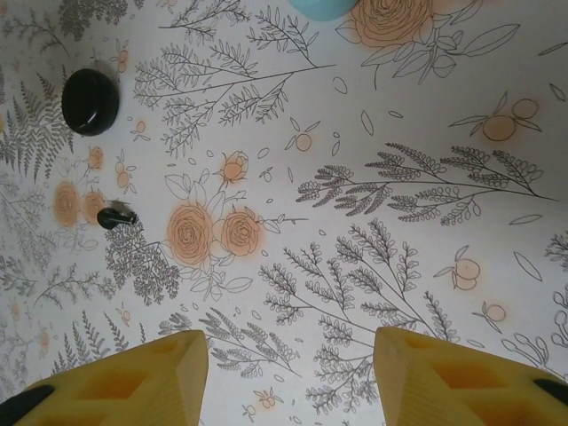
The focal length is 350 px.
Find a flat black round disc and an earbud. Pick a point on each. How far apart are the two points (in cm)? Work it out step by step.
Flat black round disc: pixel (90, 101), depth ≈ 24.6 cm
Earbud: pixel (116, 217), depth ≈ 24.8 cm
Difference across the image ≈ 8.6 cm
Depth difference = 24.8 - 24.6 = 0.2 cm
Straight-line distance = sqrt(difference across the image^2 + depth difference^2) = sqrt(8.6^2 + 0.2^2) = 8.6 cm
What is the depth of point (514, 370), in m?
0.066
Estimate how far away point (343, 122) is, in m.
0.174
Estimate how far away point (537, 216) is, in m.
0.135
